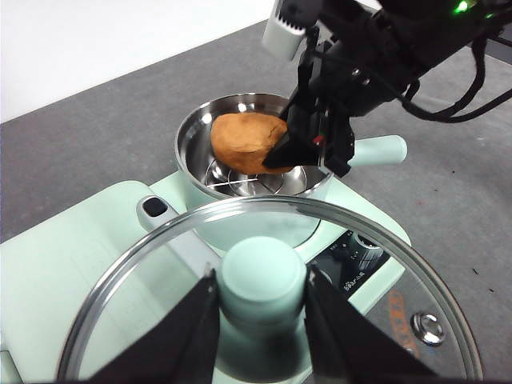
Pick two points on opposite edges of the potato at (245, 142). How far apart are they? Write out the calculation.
Physical size ~ 6.5 cm
Endpoints: (211, 143), (276, 142)
Apparent size = sqrt((276 - 211)**2 + (143 - 142)**2) = 65 px
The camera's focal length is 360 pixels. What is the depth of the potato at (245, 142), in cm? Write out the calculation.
Depth = focal length * physical size / apparent size = 360 * 6.5 / 65 = 36.0 cm
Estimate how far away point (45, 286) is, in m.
0.30
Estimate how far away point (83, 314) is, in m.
0.15
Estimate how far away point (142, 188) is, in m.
0.38
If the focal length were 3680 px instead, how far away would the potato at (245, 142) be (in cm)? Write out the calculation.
Depth = focal length * physical size / apparent size = 3680 * 6.5 / 65 = 368.0 cm
